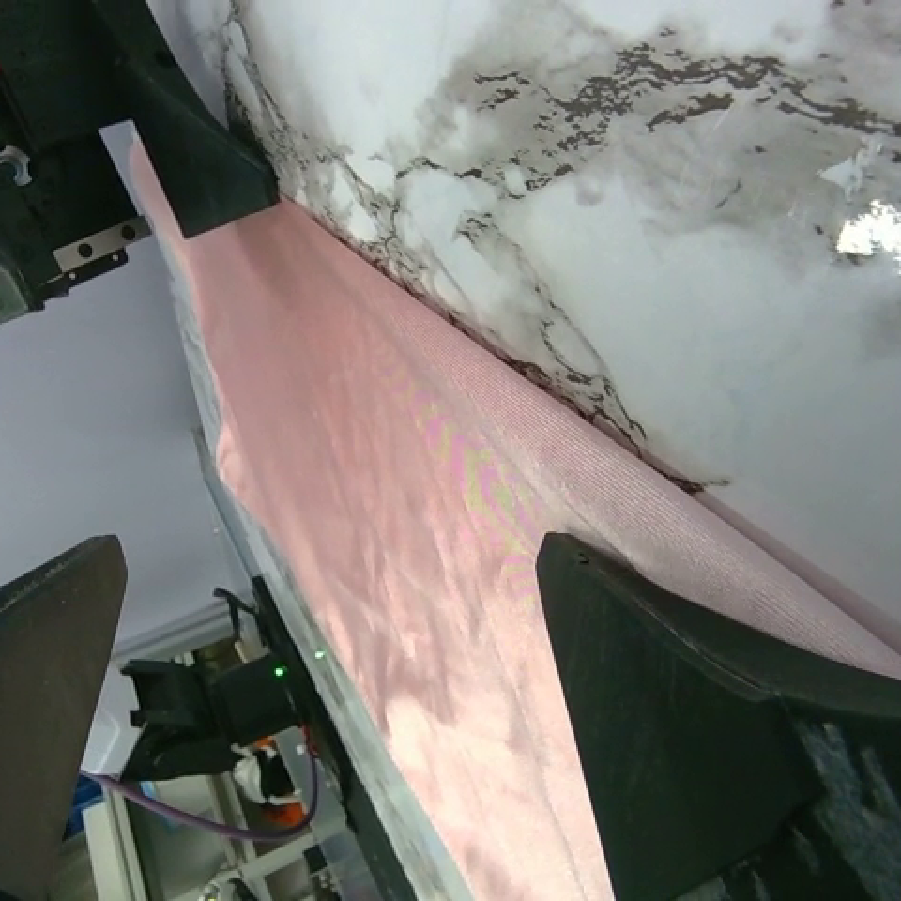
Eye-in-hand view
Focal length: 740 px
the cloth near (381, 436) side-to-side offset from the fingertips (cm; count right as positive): +1.3
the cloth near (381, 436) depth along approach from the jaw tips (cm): 7.0
